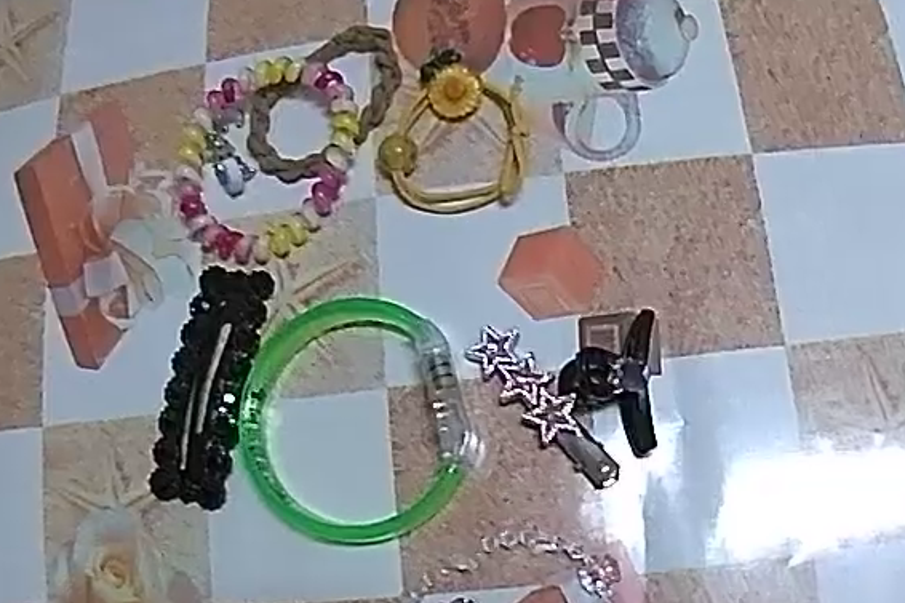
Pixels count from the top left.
Question: Interpolating halfway from the green wristband at pixel (354, 312) toward the black beaded clip at pixel (203, 399), is the new point to the right or left of where you started?
(1) right
(2) left
Answer: 2

Question: Does a leftward nudge carry the black beaded clip at pixel (203, 399) toward the centre or away from the centre of the image?
(1) toward the centre
(2) away from the centre
Answer: 2

